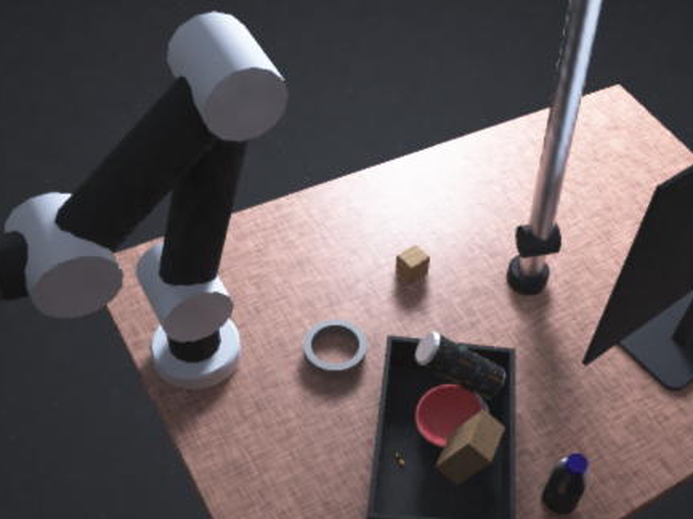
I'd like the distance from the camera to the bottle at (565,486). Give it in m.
1.133

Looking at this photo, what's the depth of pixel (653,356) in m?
1.377

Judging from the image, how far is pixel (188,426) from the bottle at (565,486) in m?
0.557

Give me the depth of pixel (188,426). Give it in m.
1.293

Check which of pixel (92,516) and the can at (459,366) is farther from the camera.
pixel (92,516)

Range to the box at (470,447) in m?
1.111

